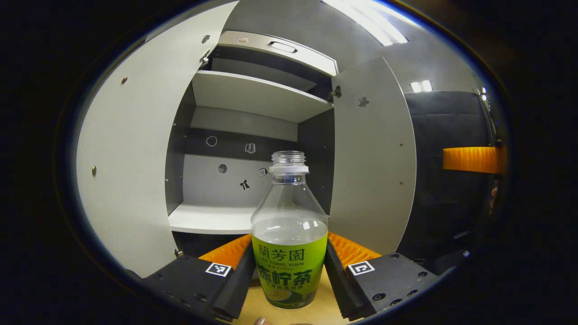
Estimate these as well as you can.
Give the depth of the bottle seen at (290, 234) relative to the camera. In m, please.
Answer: 0.082
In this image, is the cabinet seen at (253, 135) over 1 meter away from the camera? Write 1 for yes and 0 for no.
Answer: 0
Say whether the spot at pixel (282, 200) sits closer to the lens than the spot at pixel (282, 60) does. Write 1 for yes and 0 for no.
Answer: 1
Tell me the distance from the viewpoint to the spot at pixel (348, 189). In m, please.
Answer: 0.385
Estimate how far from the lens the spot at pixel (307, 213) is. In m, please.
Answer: 0.092
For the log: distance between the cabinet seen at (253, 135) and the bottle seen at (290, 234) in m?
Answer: 0.567
